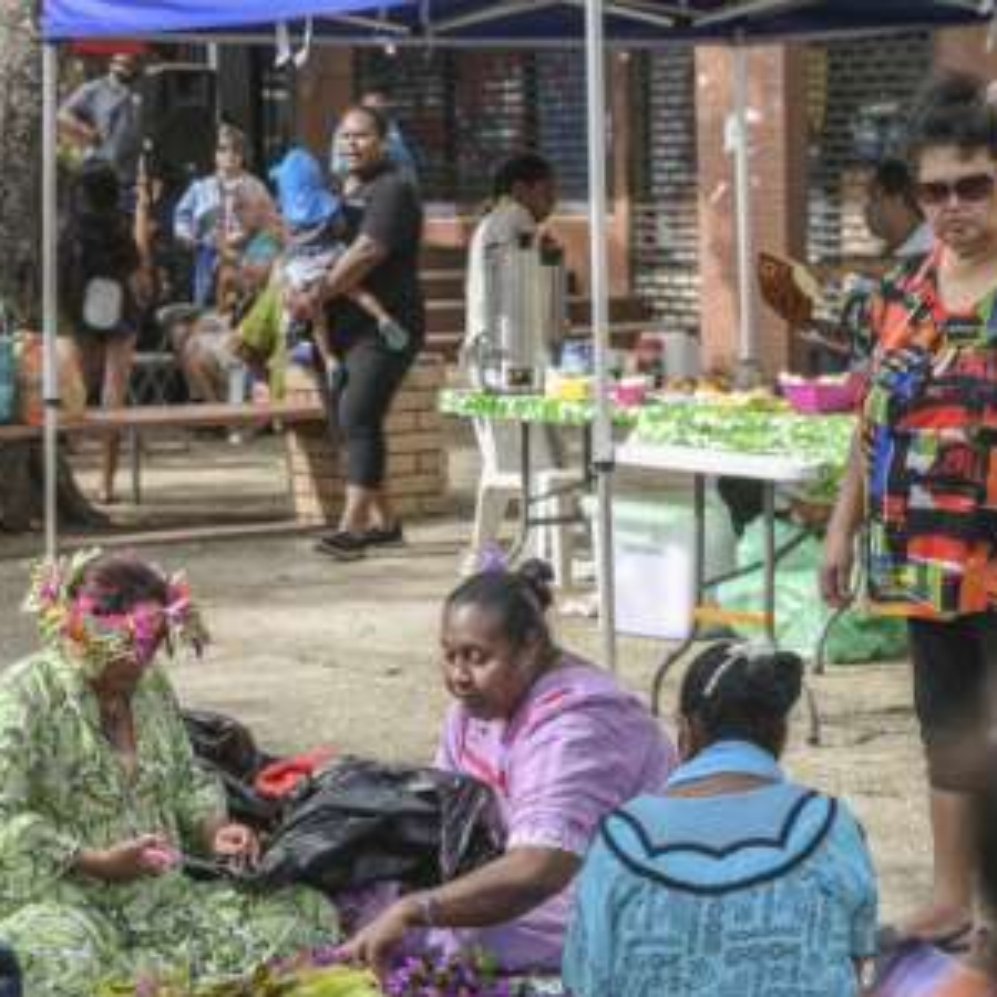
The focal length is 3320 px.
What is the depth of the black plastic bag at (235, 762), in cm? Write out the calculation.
Endpoints: (198, 709), (267, 830)
Physical size ≈ 30.9 cm
Size in the image = √((267 - 198)² + (830 - 709)²) = 139 px
Depth = focal length · physical size / size in the image = 3320 · 30.9 / 139 = 738.0 cm
